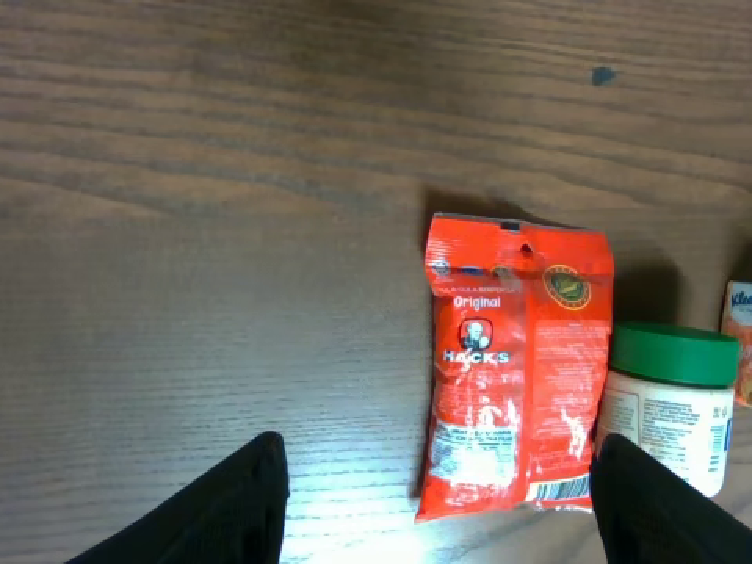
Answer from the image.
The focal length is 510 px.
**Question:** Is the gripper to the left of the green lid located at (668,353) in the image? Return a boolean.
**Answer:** true

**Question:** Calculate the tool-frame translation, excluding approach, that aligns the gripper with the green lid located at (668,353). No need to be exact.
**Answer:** The alignment correction needed for the green lid located at (668,353) in the gripper's own frame is 12 cm right and 7 cm down.

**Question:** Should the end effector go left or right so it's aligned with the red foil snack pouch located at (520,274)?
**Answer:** Right, I think.

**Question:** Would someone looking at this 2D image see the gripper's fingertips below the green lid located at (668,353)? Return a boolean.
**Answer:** True.

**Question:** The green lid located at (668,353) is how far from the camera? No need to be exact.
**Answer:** The depth is 25 cm.

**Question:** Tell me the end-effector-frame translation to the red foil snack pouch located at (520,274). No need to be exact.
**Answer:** It's 4 cm right, 4 cm down and 17 cm forward in the gripper's frame.

